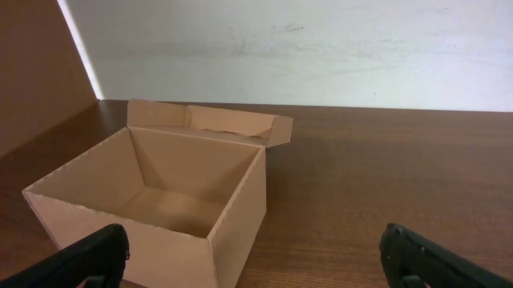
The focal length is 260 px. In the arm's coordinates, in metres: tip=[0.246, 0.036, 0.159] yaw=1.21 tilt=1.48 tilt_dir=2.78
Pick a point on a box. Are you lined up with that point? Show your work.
Box: pixel (240, 204)
Going straight down, the gripper lands: below the image
Error right in the image ≈ -0.017 m
Error up in the image ≈ 0.107 m
Image right, in the arm's axes = (cos(yaw), sin(yaw)) = (cos(1.21), sin(1.21)) = (0.353, 0.936)
Image up, in the arm's axes = (-sin(yaw), cos(yaw)) = (-0.936, 0.353)
Move = error right × image right + error up × image up = -0.017 × (0.353, 0.936) + 0.107 × (-0.936, 0.353) = (-0.106, 0.022) m
New position = tip + move = (0.246, 0.036) + (-0.106, 0.022) = (0.140, 0.058) m
Length of the move = √((-0.106)² + 0.022²) = 0.108 m
Lined up (within 0.02 m)? 0.108 ≥ 0.02, so no
